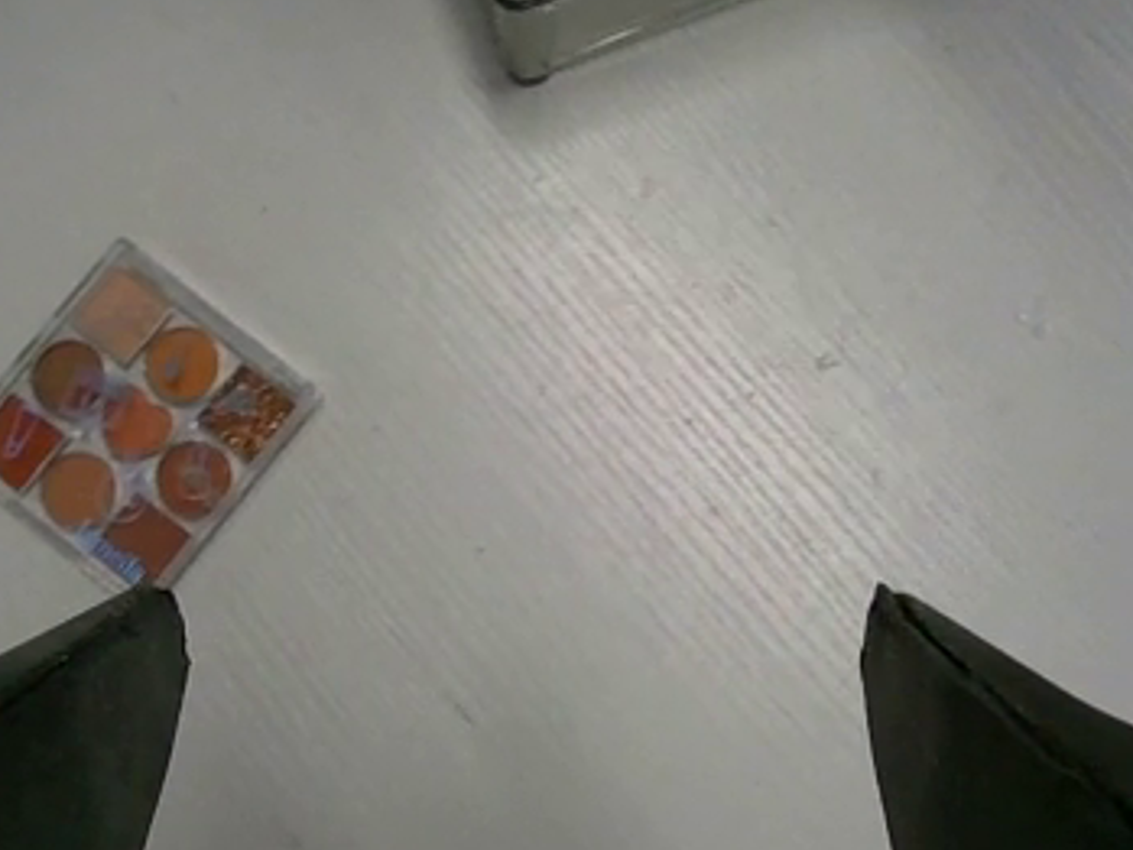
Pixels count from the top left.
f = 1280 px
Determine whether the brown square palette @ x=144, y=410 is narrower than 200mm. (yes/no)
Yes.
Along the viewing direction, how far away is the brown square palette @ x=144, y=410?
322mm.
